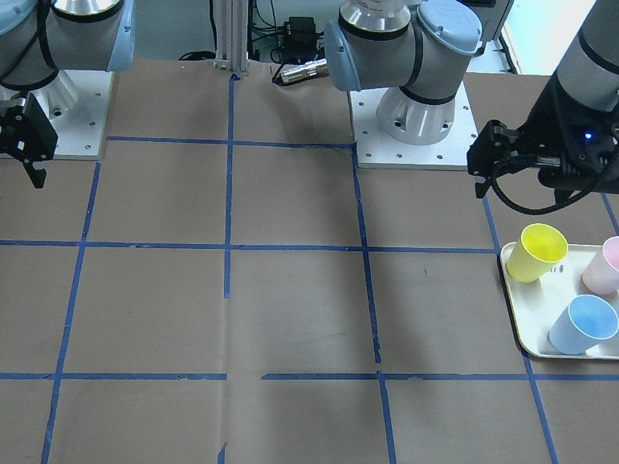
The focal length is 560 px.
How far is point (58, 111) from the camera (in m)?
1.05
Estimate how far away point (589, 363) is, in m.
0.89
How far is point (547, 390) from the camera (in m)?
0.86
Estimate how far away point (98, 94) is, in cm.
112.7
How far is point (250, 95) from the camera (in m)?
1.16
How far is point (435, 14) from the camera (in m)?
0.93
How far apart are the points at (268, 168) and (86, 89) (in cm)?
41.1
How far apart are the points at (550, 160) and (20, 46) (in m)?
0.84
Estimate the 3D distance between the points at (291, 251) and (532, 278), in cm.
41.1
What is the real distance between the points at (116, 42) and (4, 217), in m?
0.36
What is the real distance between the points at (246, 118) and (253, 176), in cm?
15.4
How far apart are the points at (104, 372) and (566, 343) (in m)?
0.71
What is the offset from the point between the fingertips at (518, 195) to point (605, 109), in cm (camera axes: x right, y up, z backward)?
-0.1, 4.3, 17.0
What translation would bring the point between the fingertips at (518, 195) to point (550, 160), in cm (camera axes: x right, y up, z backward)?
-4.9, 0.0, 17.1
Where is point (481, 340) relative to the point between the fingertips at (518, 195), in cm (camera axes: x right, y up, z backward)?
5.3, -19.0, -25.5
